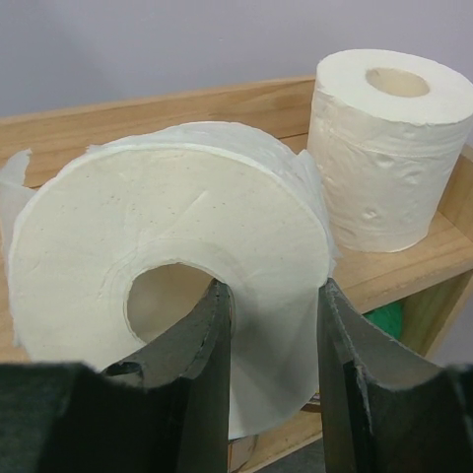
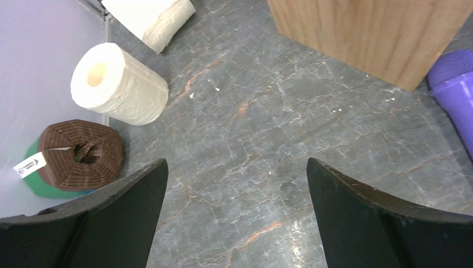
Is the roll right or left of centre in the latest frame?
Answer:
left
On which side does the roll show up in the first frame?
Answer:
right
